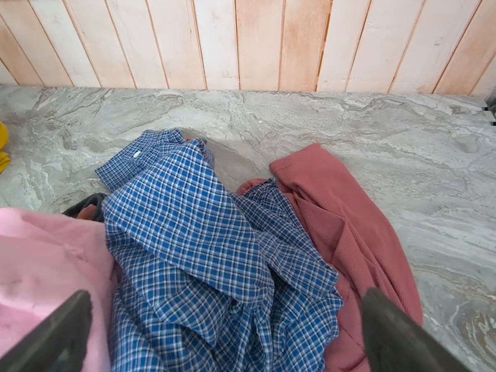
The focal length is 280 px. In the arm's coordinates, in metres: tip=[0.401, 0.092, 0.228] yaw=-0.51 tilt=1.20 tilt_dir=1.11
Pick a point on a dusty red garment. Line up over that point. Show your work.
Dusty red garment: pixel (341, 212)
Where the gripper would land: (243, 355)
Offset right in the image ≈ 0.105 m
Offset up in the image ≈ 0.121 m
Image right, in the arm's axes = (cos(yaw), sin(yaw)) = (cos(-0.51), sin(-0.51)) = (0.873, -0.488)
Image up, in the arm's axes = (-sin(yaw), cos(yaw)) = (0.488, 0.873)
Move = offset right * image right + offset up * image up = 0.105 * (0.873, -0.488) + 0.121 * (0.488, 0.873) = (0.151, 0.054) m
New position = tip + move = (0.401, 0.092) + (0.151, 0.054) = (0.552, 0.146) m
Length of the move = sqrt(0.151^2 + 0.054^2) = 0.160 m
Lined up before moving (within 0.02 m)? 0.160 >= 0.02, so no
